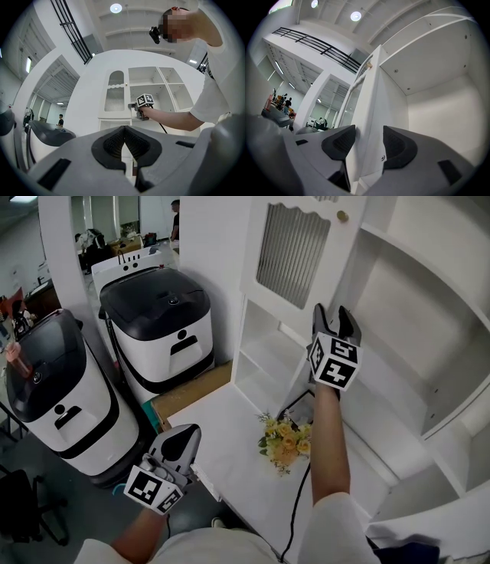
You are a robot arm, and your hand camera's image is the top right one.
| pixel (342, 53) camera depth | 1.950m |
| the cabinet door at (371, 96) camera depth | 0.131m |
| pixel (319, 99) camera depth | 3.945m |
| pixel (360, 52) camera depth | 3.045m |
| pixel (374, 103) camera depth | 0.130m |
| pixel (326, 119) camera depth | 5.179m |
